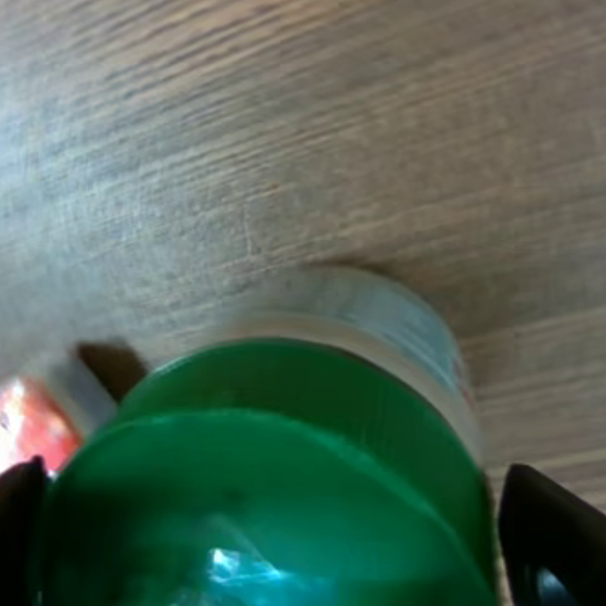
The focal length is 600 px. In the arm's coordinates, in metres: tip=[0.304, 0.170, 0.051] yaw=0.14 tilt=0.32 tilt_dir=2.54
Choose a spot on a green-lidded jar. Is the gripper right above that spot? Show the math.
Green-lidded jar: at (273, 486)
Spot straight below the gripper: (272, 493)
Error right in the picture ≈ 0.005 m
Error up in the picture ≈ 0.014 m
Picture right, in the arm's axes = (cos(yaw), sin(yaw)) = (cos(0.14), sin(0.14)) = (0.990, 0.140)
Picture up, in the arm's axes = (-sin(yaw), cos(yaw)) = (-0.140, 0.990)
Move = error right × picture right + error up × picture up = 0.005 × (0.990, 0.140) + 0.014 × (-0.140, 0.990) = (0.003, 0.015) m
New position = tip + move = (0.304, 0.170) + (0.003, 0.015) = (0.307, 0.185) m
Length of the move = √(0.003² + 0.015²) = 0.015 m
Lined up (within 0.02 m)? 0.015 < 0.02, so yes
